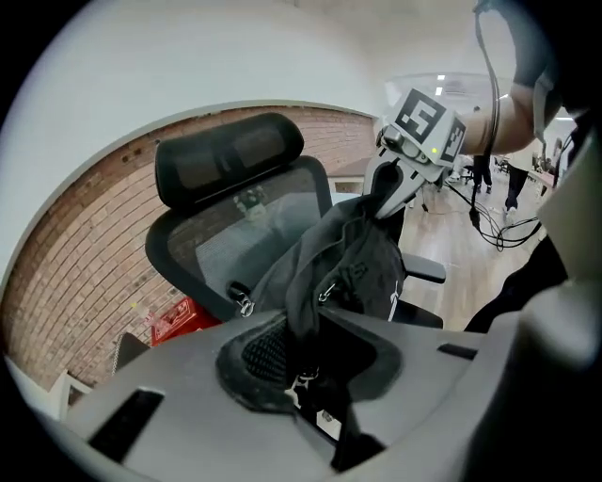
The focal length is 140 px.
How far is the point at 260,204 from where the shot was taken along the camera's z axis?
1.131ft

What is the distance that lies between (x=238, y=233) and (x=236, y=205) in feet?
0.218

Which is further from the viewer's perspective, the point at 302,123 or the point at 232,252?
the point at 302,123

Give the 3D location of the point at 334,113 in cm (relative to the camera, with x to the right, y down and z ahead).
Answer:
(35.8, -138.6, 123.9)

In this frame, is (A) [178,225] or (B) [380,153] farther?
(A) [178,225]

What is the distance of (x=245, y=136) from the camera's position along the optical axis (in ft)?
0.883

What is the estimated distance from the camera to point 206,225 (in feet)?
0.882

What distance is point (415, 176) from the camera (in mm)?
156

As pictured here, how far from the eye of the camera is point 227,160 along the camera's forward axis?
0.846 feet

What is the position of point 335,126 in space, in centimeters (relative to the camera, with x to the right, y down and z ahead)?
(36.9, -124.2, 130.1)

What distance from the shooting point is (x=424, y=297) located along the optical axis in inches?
36.98

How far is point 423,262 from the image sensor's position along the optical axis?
391 millimetres

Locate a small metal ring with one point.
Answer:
[243, 302]

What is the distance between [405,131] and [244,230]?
1.161 ft

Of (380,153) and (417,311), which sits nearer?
(380,153)

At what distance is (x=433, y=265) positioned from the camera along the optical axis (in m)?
0.366

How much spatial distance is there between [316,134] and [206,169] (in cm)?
129.0

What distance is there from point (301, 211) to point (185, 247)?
309 mm
